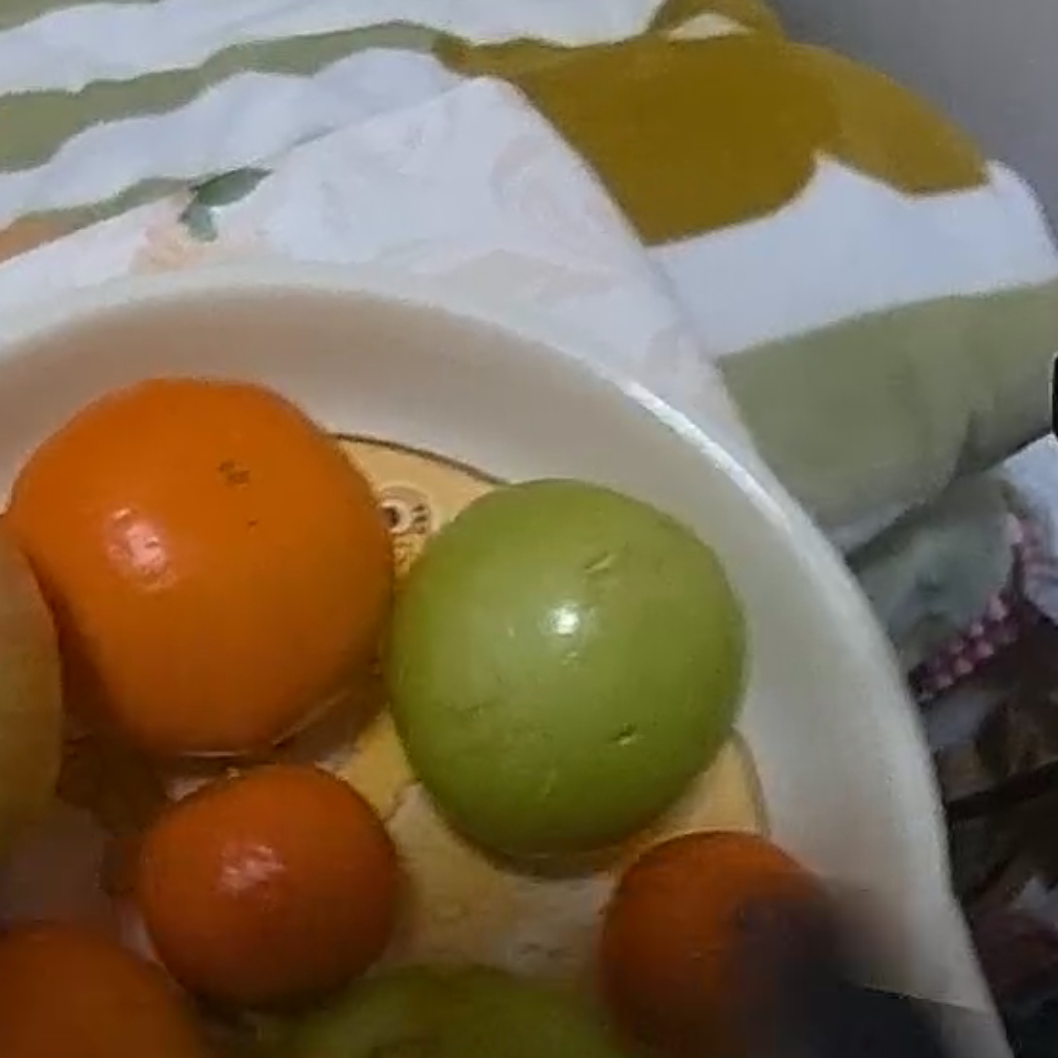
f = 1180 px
Question: When the wrist drifts left in the image from above the small mandarin at pixel (270, 884), is it going away from or toward the green apple?
1) away from
2) toward
Answer: 1) away from

Question: If the small mandarin at pixel (270, 884) tows the green apple behind it, which way is the pair heading in the image, left or right?
1) left
2) right
Answer: 1) left

